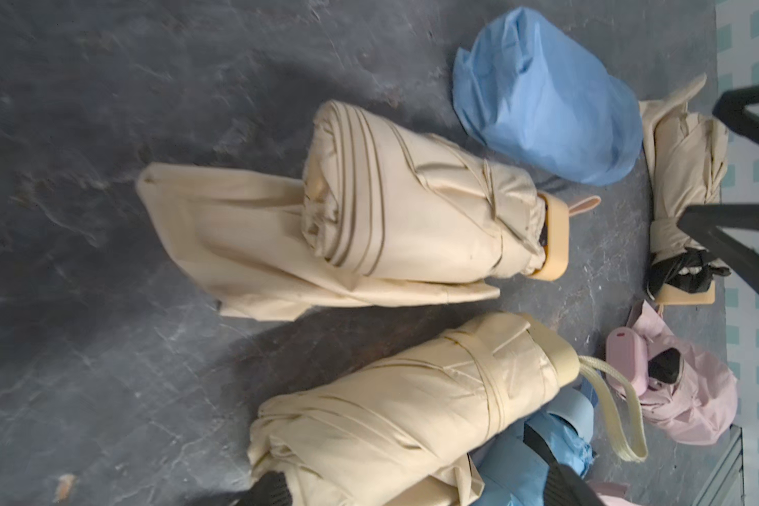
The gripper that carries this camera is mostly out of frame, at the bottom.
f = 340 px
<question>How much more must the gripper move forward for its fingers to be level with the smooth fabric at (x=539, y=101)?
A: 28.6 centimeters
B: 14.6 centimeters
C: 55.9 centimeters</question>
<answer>B: 14.6 centimeters</answer>
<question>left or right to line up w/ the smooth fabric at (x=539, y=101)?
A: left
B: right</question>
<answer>B: right</answer>
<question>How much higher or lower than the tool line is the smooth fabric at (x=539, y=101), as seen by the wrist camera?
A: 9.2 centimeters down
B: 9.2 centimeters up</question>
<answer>B: 9.2 centimeters up</answer>
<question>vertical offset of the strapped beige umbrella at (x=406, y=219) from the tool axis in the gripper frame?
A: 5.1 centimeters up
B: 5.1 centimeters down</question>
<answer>A: 5.1 centimeters up</answer>
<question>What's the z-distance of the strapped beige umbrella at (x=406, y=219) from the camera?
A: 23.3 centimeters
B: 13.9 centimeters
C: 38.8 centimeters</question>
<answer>B: 13.9 centimeters</answer>
